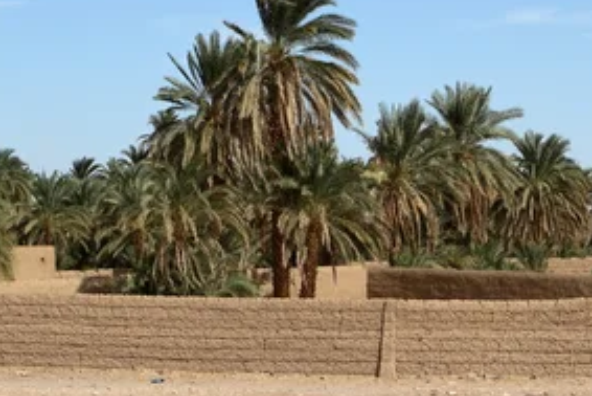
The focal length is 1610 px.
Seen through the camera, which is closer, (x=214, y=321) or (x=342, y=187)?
(x=214, y=321)

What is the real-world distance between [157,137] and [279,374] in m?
13.6

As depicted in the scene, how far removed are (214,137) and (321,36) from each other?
11.5 ft

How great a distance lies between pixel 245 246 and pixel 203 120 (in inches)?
134

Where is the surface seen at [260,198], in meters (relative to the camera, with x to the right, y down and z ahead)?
(-0.76, 0.00, 34.89)

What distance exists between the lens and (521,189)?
57.4 metres

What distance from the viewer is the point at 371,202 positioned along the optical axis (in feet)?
115

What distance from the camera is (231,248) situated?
4043cm

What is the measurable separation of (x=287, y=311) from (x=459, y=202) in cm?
2445

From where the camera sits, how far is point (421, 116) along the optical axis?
4938 centimetres

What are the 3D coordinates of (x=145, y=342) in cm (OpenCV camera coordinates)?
(-264, 254, 2883)

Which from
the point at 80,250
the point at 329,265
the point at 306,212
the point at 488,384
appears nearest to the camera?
the point at 488,384

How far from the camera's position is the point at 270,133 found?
36.6 meters

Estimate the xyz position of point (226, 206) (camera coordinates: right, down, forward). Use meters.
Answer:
(-1.54, 0.18, 36.31)

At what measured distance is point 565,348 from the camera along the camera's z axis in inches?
1070

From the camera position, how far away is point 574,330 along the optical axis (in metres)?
27.2

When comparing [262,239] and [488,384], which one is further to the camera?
[262,239]

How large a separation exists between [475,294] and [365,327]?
11.1m

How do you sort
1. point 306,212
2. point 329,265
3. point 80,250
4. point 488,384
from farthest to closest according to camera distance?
point 80,250 > point 329,265 > point 306,212 > point 488,384

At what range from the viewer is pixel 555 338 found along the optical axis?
27.2 metres

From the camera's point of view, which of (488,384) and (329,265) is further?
(329,265)

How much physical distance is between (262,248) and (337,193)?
7601 millimetres

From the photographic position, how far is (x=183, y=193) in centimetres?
3574
